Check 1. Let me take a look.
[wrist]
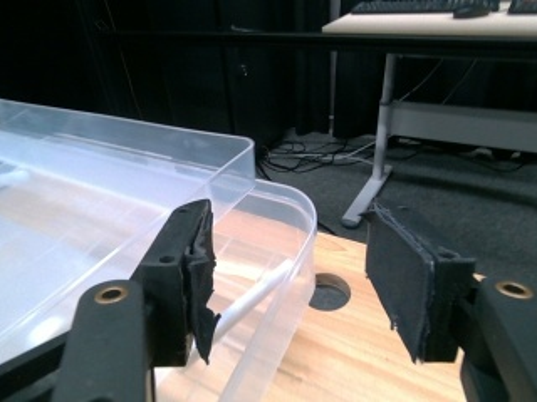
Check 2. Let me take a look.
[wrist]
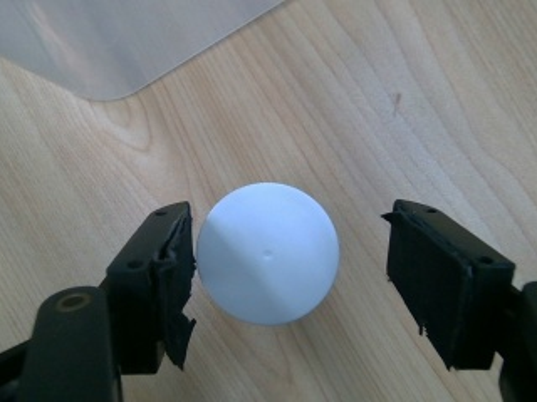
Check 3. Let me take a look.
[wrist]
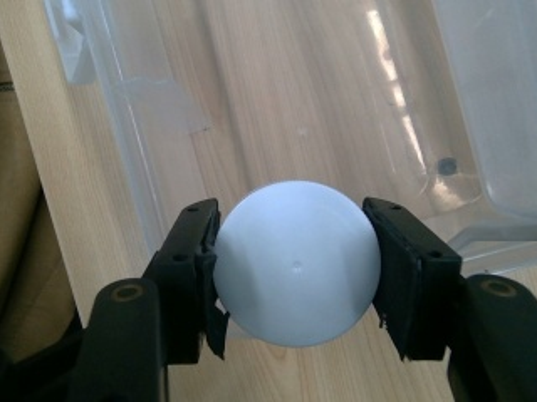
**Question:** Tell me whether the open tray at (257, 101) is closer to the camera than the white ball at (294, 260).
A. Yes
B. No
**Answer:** B

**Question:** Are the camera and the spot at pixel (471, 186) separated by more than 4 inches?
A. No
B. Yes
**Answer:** B

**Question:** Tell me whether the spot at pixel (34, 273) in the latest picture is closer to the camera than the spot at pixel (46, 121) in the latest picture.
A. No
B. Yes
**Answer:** A

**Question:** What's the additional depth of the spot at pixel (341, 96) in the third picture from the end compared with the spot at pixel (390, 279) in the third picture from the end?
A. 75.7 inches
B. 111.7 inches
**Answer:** A

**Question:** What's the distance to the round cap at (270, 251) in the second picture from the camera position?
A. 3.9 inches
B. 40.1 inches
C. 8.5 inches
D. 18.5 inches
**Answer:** A

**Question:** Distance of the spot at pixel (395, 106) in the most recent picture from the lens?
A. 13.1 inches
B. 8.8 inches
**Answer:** B

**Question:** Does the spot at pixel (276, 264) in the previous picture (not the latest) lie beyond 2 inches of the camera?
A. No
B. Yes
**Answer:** B

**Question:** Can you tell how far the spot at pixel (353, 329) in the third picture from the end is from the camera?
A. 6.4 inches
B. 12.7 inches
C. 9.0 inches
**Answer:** B

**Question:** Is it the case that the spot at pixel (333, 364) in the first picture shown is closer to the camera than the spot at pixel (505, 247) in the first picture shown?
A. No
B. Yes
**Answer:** B

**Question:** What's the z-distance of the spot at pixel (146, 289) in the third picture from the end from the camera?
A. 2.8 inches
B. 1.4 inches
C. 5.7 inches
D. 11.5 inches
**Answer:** A

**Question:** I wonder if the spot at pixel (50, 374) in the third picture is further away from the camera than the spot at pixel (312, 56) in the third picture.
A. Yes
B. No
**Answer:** B

